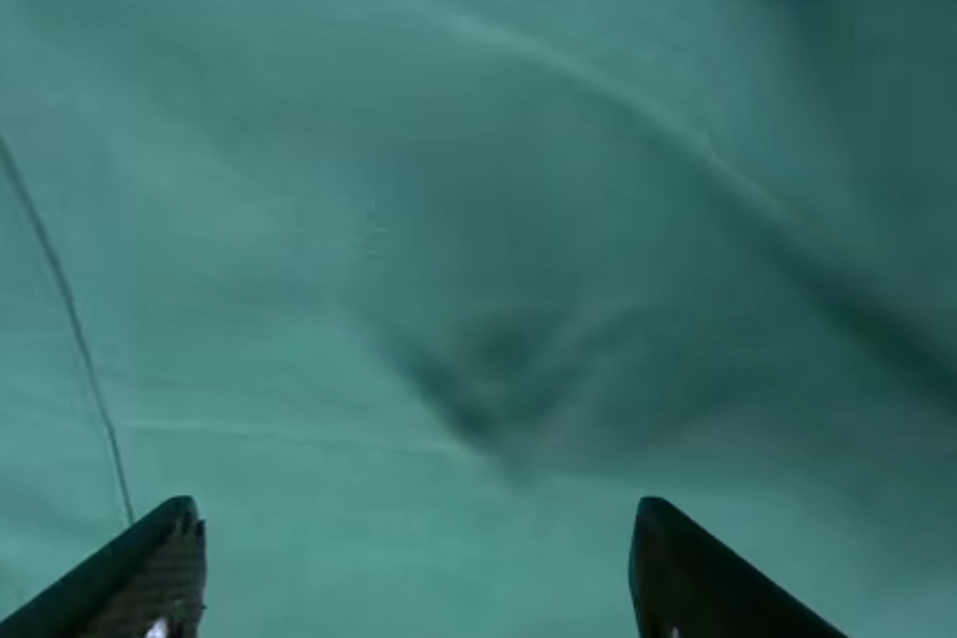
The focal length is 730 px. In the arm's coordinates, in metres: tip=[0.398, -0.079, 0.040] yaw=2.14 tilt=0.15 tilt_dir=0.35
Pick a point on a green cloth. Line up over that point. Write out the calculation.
Green cloth: pixel (413, 210)
Going straight down, the gripper lands at: (427, 306)
Error right in the picture ≈ -0.002 m
Error up in the picture ≈ 0.020 m
Picture right, in the arm's axes = (cos(yaw), sin(yaw)) = (cos(2.14), sin(2.14)) = (-0.539, 0.842)
Picture up, in the arm's axes = (-sin(yaw), cos(yaw)) = (-0.842, -0.539)
Move = error right × picture right + error up × picture up = -0.002 × (-0.539, 0.842) + 0.020 × (-0.842, -0.539) = (-0.016, -0.012) m
New position = tip + move = (0.398, -0.079) + (-0.016, -0.012) = (0.382, -0.091) m
Distance to move = √((-0.016)² + (-0.012)²) = 0.02000 m
Lined up already (within 0.02 m)? 0.02000 ≥ 0.02, so no
